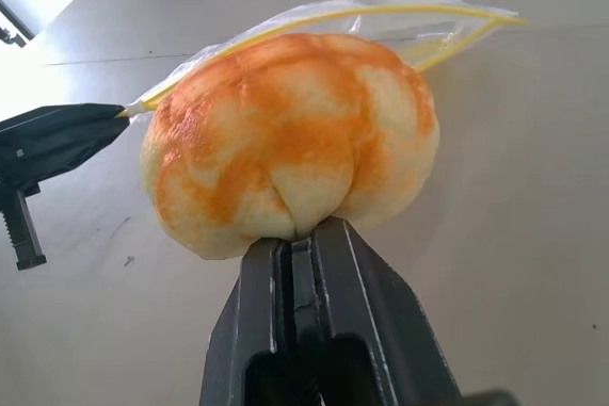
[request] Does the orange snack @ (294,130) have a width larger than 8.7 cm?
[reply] No
